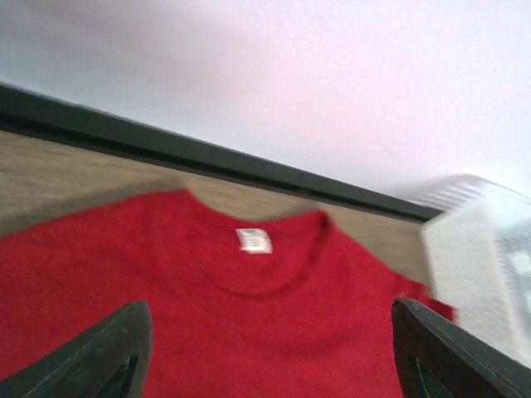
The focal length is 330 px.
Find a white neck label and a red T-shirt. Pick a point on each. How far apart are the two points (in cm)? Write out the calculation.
White neck label: pixel (255, 240), depth ≈ 28.5 cm
Red T-shirt: pixel (292, 321), depth ≈ 28.8 cm
Offset across the image ≈ 7.9 cm
Depth offset = 28.8 − 28.5 = 0.3 cm
Straight-line distance = √(offset across the image² + depth offset²) = √(7.9² + 0.3²) = 7.9 cm
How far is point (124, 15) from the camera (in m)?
0.176
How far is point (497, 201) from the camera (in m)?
0.502
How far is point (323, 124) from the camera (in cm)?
29.5
